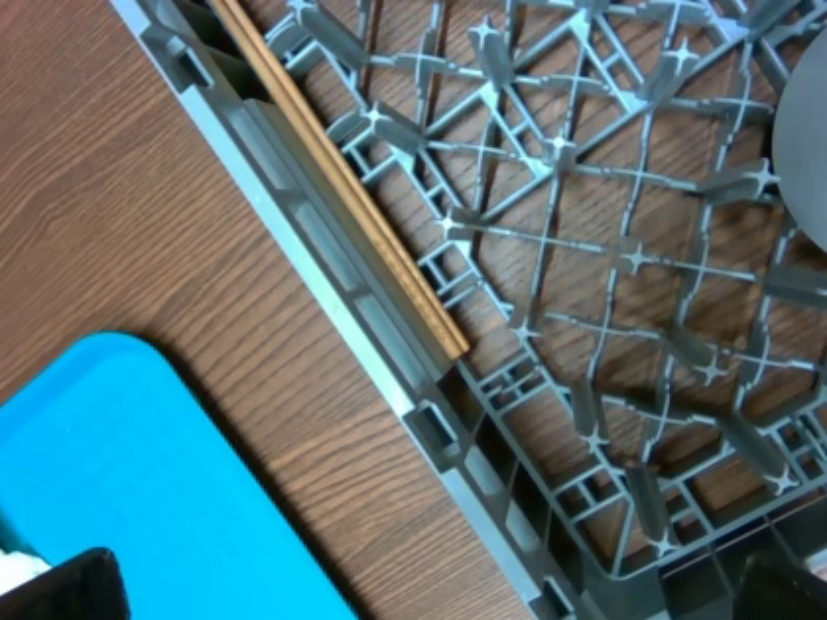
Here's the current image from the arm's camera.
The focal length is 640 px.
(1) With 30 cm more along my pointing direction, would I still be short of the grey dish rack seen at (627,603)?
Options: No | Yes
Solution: No
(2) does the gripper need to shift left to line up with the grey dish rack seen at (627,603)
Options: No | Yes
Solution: No
